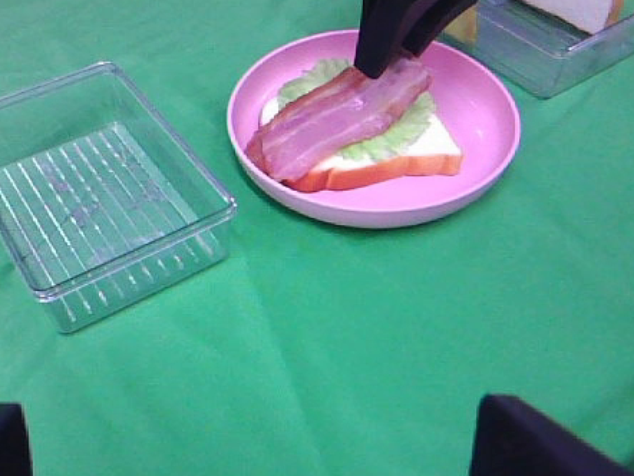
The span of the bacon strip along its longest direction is 14.1 centimeters.
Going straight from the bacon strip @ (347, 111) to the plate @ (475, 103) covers 10.8 centimeters.
